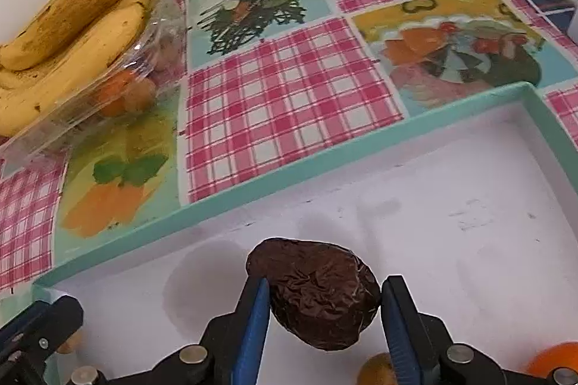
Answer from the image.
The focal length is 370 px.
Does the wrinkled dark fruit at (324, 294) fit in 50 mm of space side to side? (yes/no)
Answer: Yes
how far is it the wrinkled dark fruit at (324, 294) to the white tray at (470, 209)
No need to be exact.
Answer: 83 mm
